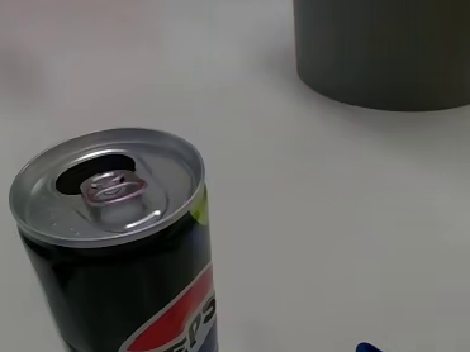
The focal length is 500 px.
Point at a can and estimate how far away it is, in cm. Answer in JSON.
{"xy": [120, 248], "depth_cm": 11.5}
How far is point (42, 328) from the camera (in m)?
0.222
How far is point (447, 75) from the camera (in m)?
0.319
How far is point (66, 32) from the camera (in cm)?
54.9
